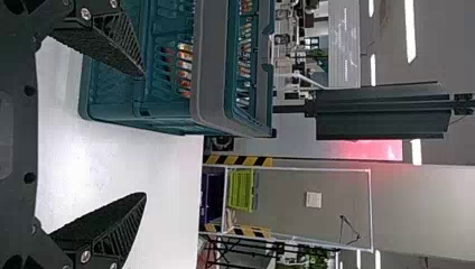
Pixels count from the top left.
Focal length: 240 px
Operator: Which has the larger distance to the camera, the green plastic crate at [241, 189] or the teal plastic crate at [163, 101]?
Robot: the green plastic crate
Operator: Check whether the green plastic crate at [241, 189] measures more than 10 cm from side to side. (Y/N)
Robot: Y
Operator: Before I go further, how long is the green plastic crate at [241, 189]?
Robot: 30.4 cm
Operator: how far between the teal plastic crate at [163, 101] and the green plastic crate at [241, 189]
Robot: 172.1 cm
